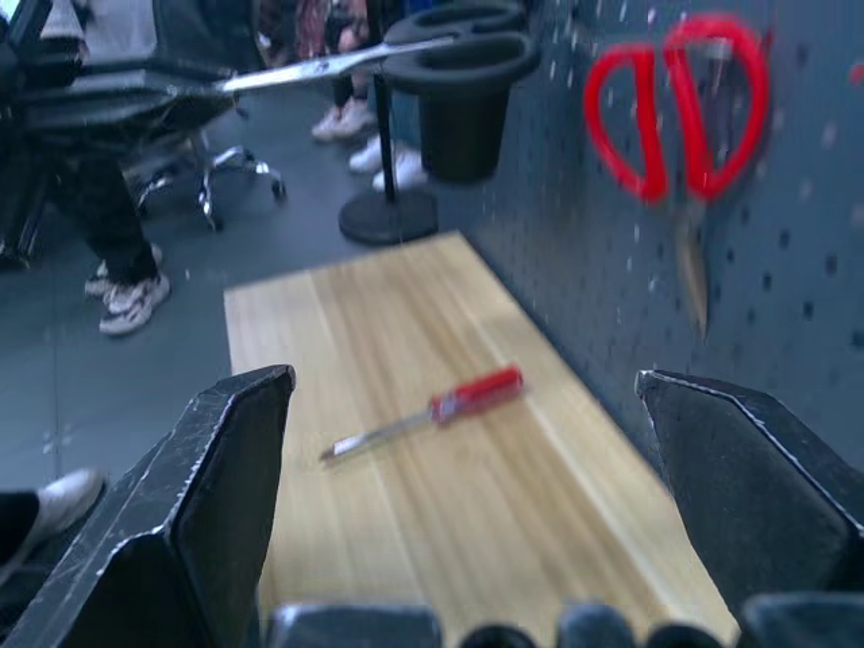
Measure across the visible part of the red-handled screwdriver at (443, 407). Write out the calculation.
Actual size ≈ 17.8 cm
Edges: (322, 456), (521, 377)
Size in pixels = √((521 − 322)² + (456 − 377)²) = 214 px
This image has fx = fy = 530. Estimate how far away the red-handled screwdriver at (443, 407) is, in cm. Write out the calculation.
Depth = focal length × actual size ÷ size in pixels = 530 × 17.8 ÷ 214 = 44.1 cm
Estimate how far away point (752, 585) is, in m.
0.072
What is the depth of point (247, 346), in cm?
51.4
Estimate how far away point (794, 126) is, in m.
0.234
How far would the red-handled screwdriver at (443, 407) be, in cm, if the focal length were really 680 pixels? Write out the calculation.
Depth = focal length × actual size ÷ size in pixels = 680 × 17.8 ÷ 214 = 56.6 cm
